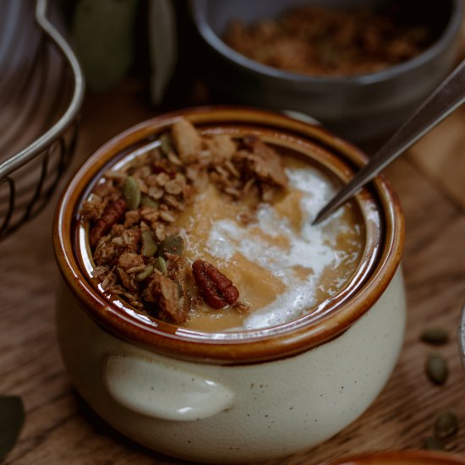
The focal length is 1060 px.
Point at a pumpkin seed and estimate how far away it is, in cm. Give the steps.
Location: (436, 369)
Edge pixels: (432, 353), (440, 384)
Span in the image = √((440 - 432)² + (384 - 353)²) = 32 px
Actual span ≈ 1.2 cm
Depth = focal length · actual span / span in the image = 1060 · 1.2 / 32 = 39.8 cm
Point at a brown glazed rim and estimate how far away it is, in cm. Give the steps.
Location: (243, 340)
Edge pixels: (56, 248), (398, 256)
Span in the image = √((398 - 56)² + (256 - 248)²) = 342 px
Actual span ≈ 10.7 cm
Depth = focal length · actual span / span in the image = 1060 · 10.7 / 342 = 33.2 cm
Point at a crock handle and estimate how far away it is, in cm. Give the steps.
Location: (162, 390)
Edge pixels: (103, 373), (232, 405)
Span in the image = √((232 - 103)² + (405 - 373)²) = 133 px
Actual span ≈ 4.1 cm
Depth = focal length · actual span / span in the image = 1060 · 4.1 / 133 = 32.7 cm
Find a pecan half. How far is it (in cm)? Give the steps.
Location: (107, 221)
Edge pixels: (89, 242), (123, 200)
Span in the image = √((123 - 89)² + (242 - 200)²) = 54 px
Actual span ≈ 1.8 cm
Depth = focal length · actual span / span in the image = 1060 · 1.8 / 54 = 35.3 cm
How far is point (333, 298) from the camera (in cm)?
33.6
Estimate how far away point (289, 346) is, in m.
0.320
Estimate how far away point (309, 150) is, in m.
0.385
